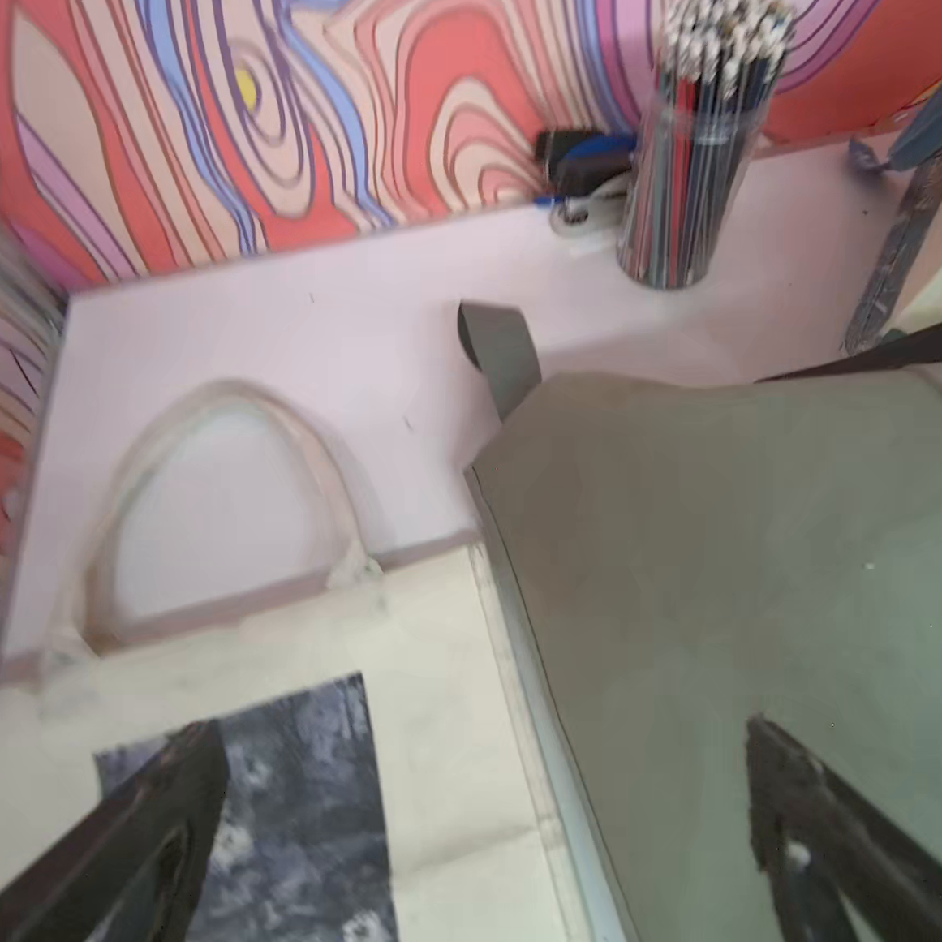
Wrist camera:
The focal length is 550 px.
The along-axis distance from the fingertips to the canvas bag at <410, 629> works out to 20.7 cm.
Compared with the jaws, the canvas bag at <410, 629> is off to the left.
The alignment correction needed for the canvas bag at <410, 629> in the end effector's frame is 4.3 cm left and 17.3 cm down.
